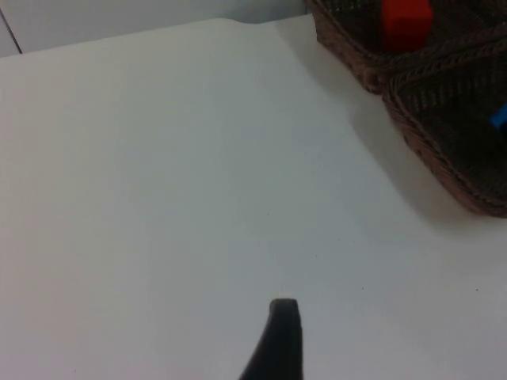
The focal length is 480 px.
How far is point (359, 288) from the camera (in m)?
0.45
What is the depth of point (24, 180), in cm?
52.6
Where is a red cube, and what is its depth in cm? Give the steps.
Pixel: (405, 24)
Edge pixels: (382, 26), (431, 26)
Span in the image = 431 − 382 = 49 px
Physical span ≈ 5.6 cm
Depth = focal length × physical span / span in the image = 480 × 5.6 / 49 = 54.9 cm
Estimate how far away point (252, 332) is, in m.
0.43
